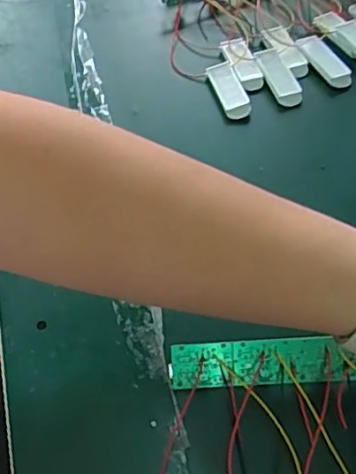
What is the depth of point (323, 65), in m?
0.47
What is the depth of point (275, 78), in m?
0.46
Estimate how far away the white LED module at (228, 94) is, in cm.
46.1
